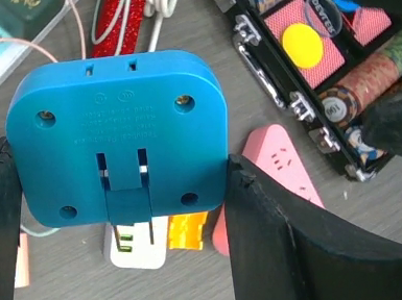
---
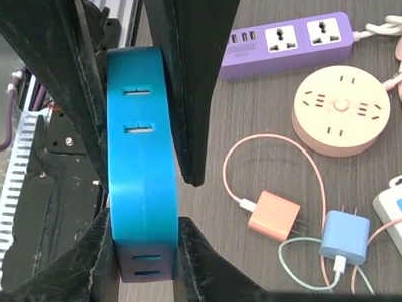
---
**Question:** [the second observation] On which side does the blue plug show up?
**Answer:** right

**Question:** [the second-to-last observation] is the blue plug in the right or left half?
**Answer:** left

